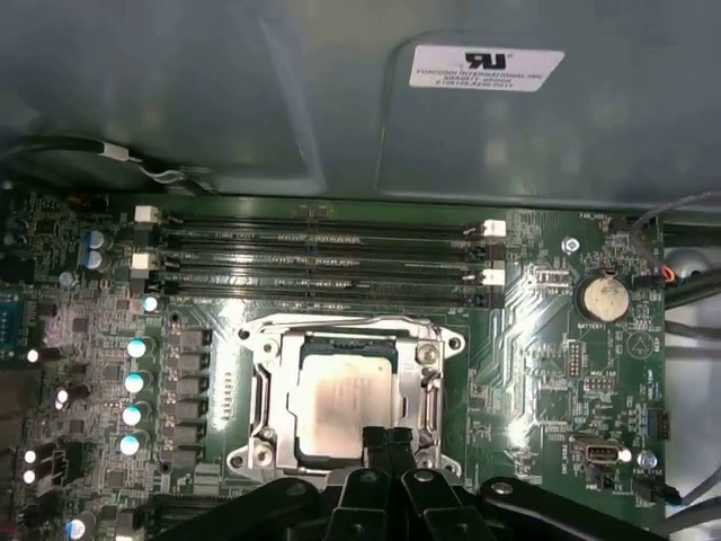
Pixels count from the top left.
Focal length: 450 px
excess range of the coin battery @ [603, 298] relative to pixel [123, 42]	10 cm
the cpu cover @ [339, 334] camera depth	20 cm
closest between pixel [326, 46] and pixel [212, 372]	pixel [326, 46]
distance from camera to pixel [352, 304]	20 cm
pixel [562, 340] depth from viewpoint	20 cm
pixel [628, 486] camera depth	20 cm
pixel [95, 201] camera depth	20 cm
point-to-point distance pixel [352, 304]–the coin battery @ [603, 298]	11 cm
